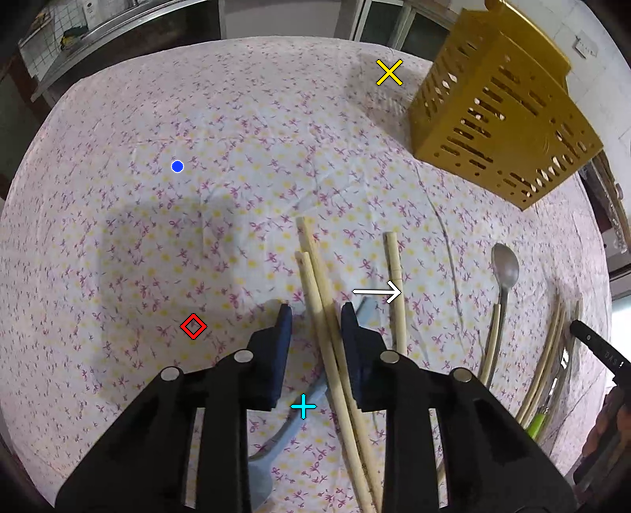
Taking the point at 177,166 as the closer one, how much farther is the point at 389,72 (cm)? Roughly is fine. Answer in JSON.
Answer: {"answer_cm": 8}
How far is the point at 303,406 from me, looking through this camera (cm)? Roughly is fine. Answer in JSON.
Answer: {"answer_cm": 11}
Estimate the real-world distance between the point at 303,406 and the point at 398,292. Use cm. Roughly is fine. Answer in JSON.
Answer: {"answer_cm": 9}
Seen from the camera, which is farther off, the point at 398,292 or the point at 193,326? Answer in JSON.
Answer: {"answer": "point at 398,292"}
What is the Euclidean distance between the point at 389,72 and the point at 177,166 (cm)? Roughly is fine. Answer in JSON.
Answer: {"answer_cm": 25}
